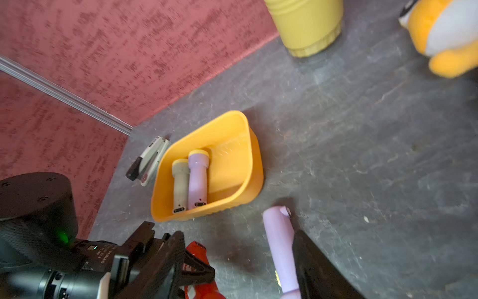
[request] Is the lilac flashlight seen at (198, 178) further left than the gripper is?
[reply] Yes.
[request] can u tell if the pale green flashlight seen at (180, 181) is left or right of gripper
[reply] Left.
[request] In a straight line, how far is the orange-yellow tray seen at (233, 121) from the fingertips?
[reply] 26.0 centimeters.
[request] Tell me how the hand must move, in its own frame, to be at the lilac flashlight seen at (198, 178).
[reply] 8.0 centimeters to the left / 12.2 centimeters down / 21.9 centimeters forward.
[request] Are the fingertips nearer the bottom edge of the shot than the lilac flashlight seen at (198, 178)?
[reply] Yes.
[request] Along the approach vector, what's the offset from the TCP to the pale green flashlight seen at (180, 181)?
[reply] 23.6 centimeters.
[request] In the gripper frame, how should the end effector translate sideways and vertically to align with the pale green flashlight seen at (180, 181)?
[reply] 12.5 centimeters to the left / 14.2 centimeters down.
